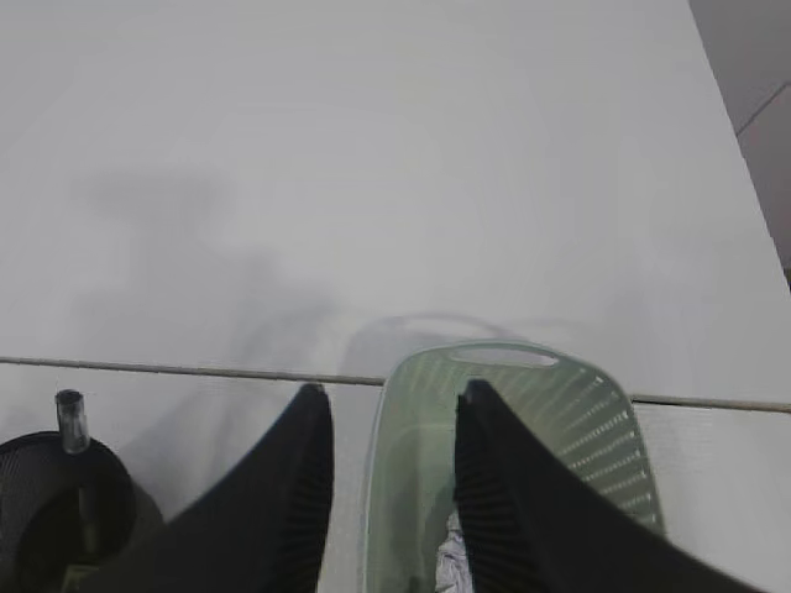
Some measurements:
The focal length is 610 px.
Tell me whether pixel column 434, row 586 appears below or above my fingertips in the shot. In the shot, pixel column 434, row 586 is below the fingertips.
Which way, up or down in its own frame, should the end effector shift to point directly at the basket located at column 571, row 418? Go down.
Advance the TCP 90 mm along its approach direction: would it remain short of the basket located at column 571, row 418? yes
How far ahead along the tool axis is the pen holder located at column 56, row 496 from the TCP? Around 16.9 cm forward.
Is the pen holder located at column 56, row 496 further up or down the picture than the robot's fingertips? The pen holder located at column 56, row 496 is further down in the picture.
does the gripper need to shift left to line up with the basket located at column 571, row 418 no
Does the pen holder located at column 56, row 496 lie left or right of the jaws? From what I can see, left.
